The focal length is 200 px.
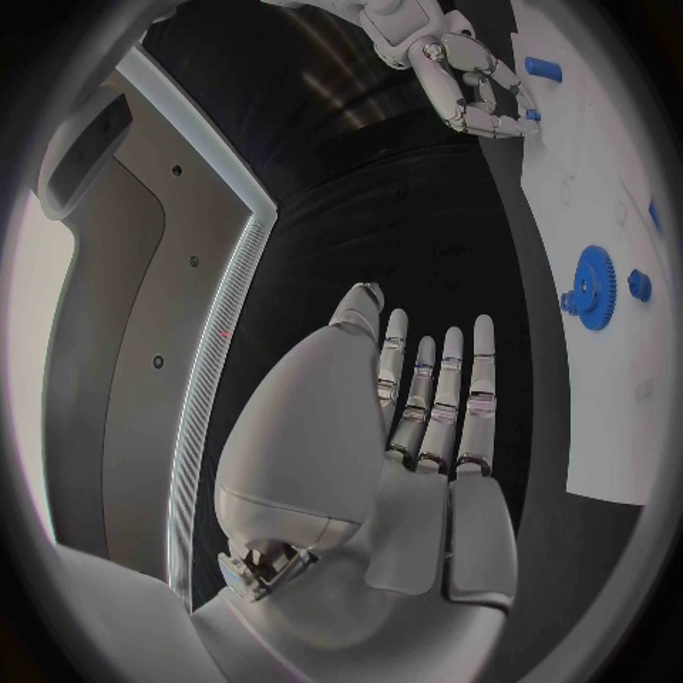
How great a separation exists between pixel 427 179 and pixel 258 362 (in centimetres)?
119.4

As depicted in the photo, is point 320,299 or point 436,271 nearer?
point 436,271

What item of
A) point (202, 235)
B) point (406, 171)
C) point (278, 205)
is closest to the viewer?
point (406, 171)

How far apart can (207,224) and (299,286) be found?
35.87 inches

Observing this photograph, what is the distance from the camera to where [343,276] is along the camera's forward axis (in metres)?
0.859

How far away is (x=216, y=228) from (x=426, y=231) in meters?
1.449

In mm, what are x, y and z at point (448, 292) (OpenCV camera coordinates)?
(352, -130, 571)

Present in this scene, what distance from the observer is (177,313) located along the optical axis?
1023mm

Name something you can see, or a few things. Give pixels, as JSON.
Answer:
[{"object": "gear", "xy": [592, 269]}]

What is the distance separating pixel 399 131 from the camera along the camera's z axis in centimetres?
83.7

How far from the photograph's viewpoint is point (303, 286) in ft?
3.301

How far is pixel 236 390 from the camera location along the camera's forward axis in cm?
106.7

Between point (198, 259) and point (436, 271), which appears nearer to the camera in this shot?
point (436, 271)

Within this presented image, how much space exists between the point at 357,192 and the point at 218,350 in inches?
51.15

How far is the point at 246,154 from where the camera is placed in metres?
1.157

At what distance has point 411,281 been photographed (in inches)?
26.04

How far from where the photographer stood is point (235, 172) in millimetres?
1167

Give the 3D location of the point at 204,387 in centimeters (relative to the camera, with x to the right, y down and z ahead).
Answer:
(-100.0, 27.0, 114.2)
